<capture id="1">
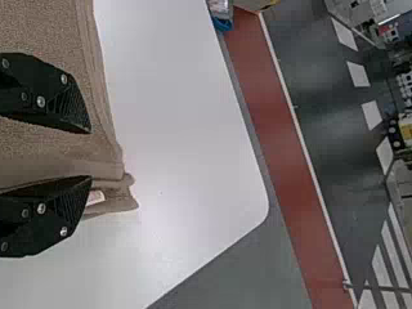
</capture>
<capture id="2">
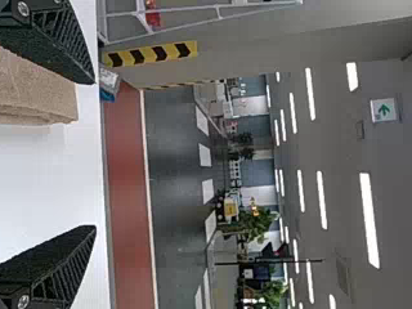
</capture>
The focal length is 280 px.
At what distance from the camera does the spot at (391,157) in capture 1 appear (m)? about 7.30 m
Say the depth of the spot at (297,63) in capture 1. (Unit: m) about 3.51 m
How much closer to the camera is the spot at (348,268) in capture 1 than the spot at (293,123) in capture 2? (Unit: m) 5.87 m
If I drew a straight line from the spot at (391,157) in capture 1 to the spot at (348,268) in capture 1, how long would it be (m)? about 5.44 m
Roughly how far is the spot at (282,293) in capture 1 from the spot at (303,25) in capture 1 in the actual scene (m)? about 3.71 m
